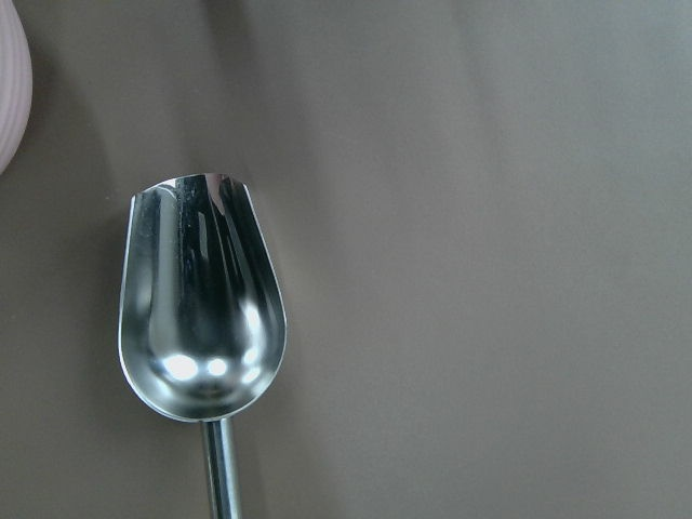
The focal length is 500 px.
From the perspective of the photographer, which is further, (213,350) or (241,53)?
(241,53)

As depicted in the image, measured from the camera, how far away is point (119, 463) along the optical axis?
33.6 cm

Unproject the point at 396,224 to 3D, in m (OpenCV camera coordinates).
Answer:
(0.032, -0.022, 0.329)

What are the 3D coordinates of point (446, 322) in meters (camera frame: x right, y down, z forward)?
(0.066, 0.043, 0.334)

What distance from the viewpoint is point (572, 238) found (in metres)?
0.33

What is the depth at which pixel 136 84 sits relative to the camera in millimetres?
319

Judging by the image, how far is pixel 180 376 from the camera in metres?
0.29

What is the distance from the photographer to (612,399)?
340 mm

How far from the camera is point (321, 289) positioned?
332 mm

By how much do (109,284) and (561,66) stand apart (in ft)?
1.07

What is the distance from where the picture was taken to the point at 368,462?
340 mm

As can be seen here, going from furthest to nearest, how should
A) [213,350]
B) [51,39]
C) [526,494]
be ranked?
[526,494]
[51,39]
[213,350]

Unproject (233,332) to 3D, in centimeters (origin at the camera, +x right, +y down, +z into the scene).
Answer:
(-6.8, 4.4, 29.7)

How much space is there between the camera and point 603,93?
1.066 ft

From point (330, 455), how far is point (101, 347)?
0.17m

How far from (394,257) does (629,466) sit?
21.9 cm

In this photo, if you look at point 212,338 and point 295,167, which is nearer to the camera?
point 212,338

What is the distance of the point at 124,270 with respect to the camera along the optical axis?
0.30 meters

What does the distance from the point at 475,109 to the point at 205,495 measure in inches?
12.36

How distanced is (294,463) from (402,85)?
10.27 inches

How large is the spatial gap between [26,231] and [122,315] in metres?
0.10

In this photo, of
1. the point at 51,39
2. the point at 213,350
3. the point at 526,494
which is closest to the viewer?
the point at 213,350

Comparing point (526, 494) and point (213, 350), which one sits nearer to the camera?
point (213, 350)
